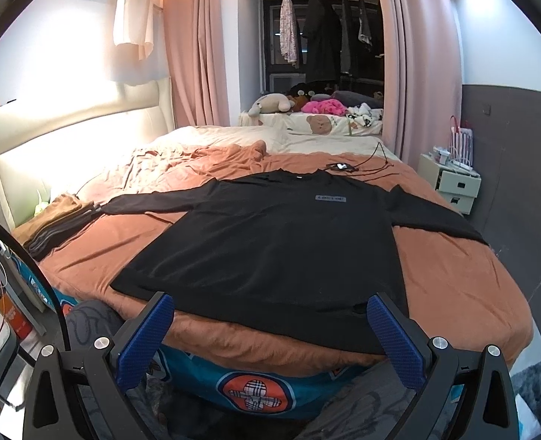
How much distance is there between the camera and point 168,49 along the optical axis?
60.78 inches

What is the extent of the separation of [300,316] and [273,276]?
0.285ft

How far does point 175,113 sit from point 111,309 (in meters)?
2.085

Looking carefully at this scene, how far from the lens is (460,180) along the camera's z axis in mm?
1010

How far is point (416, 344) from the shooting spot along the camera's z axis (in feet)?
0.210

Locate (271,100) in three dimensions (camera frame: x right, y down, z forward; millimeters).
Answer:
(9, -951, 1683)

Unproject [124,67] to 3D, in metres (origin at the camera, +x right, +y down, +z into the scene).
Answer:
(-1.044, -1.103, 1.156)

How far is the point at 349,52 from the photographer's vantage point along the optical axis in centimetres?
176.0

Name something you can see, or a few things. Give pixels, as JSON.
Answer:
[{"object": "small grey chest label", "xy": [330, 198]}]

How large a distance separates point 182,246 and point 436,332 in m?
0.462

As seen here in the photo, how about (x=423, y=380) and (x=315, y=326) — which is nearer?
(x=423, y=380)

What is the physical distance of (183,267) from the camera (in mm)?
369

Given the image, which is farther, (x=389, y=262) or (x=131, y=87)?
(x=131, y=87)

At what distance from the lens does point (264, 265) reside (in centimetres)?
37.3

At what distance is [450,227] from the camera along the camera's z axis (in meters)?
0.436

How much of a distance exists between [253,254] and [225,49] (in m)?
1.985

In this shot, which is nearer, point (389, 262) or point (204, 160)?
point (389, 262)

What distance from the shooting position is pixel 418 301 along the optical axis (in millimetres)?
284
